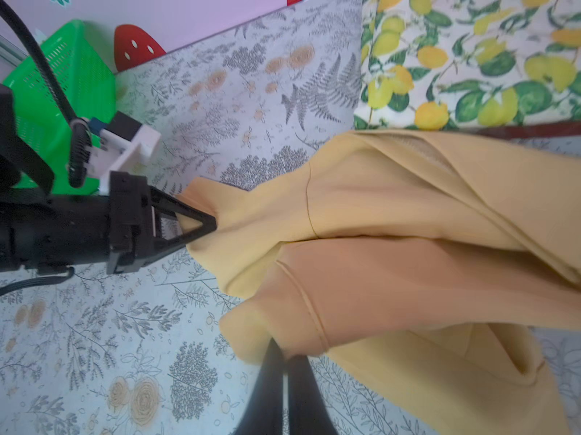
How far off is the surface at (485, 192) from whoever took this picture? 0.15 metres
I need to know which is nearer the camera, the surface at (223, 112) or the surface at (112, 32). the surface at (223, 112)
The surface at (15, 290) further away than the surface at (1, 413)? yep
